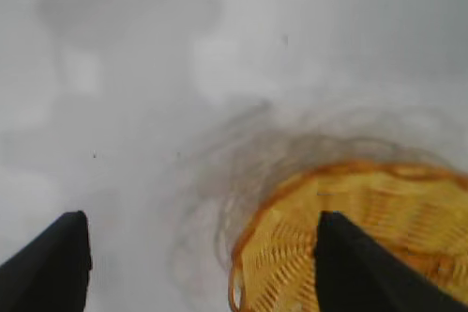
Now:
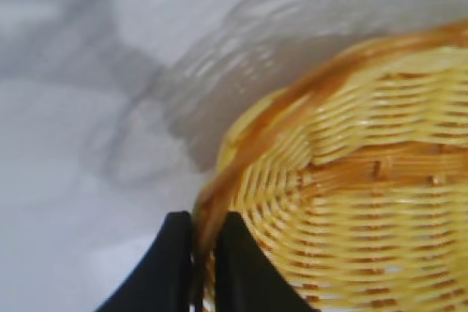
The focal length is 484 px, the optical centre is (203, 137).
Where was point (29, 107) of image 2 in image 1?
[191, 187]
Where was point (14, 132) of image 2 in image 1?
[180, 201]
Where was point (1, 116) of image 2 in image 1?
[175, 190]
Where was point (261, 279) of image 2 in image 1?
on the gripper
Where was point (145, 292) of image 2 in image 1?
on the gripper
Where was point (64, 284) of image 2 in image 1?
out of view
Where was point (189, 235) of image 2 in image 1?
on the gripper
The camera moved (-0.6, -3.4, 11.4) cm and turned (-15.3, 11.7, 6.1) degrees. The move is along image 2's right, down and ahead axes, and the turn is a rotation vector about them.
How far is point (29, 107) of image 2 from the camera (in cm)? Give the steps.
Match in image 1: (191, 187)
Lens distortion: small
With the camera's turn undone = (191, 187) rotated by (15.3, -11.7, -6.1) degrees = (88, 63)
Shift in x = 88 - 29 = 59 px
Pixels from centre = 88 - 203 = -115 px
Depth = (focal length * move right - pixels from centre * move ahead) / shift = (484 * (-0.6) - (-115) * 11.4) / 59 = (-290.4 - (-1311)) / 59 = 1020.6 / 59 = 17.3 cm
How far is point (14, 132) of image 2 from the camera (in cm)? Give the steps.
Match in image 1: (180, 201)
Lens distortion: small
With the camera's turn undone = (180, 201) rotated by (15.3, -11.7, -6.1) degrees = (78, 78)
Shift in x = 78 - 14 = 64 px
Pixels from centre = 78 - 203 = -125 px
Depth = (focal length * move right - pixels from centre * move ahead) / shift = (484 * (-0.6) - (-125) * 11.4) / 64 = (-290.4 - (-1425)) / 64 = 1134.6 / 64 = 17.7 cm
